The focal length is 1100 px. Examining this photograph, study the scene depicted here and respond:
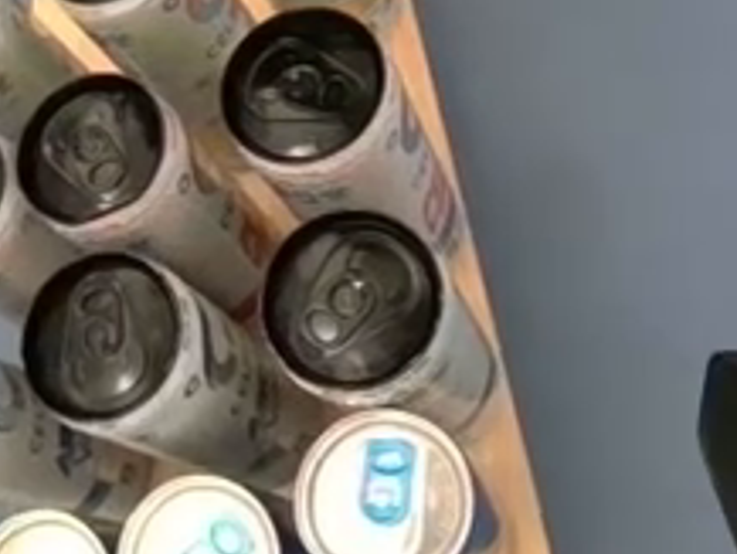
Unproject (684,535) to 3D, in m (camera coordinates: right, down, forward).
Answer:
(0.128, 0.105, 0.473)

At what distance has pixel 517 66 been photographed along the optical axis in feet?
1.812

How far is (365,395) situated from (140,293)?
0.075 m

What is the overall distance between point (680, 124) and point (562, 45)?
70mm

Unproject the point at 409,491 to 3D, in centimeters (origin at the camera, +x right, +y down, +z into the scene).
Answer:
(1.1, 6.0, 31.8)

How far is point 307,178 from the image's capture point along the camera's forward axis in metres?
0.343

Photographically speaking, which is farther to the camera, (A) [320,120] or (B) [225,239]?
(B) [225,239]

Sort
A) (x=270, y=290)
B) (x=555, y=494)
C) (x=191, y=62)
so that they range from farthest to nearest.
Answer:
(x=555, y=494) → (x=191, y=62) → (x=270, y=290)

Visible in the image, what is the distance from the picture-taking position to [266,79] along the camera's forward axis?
34.7cm

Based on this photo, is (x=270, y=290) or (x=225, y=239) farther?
(x=225, y=239)

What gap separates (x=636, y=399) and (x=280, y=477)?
0.545 feet

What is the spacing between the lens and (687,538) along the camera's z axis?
473mm

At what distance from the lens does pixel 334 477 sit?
12.66 inches

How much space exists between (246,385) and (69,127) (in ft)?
0.345

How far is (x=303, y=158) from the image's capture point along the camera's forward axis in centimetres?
33.9

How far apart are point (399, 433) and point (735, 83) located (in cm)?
29.1

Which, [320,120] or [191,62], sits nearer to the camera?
[320,120]

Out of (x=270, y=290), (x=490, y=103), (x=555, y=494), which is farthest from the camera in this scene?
(x=490, y=103)

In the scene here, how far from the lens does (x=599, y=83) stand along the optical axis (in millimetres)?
539

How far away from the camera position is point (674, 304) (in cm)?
50.1

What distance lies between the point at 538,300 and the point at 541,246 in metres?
0.026

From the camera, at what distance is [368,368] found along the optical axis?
1.034 feet

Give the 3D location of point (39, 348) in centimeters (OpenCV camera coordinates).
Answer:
(-10.3, 2.2, 33.5)
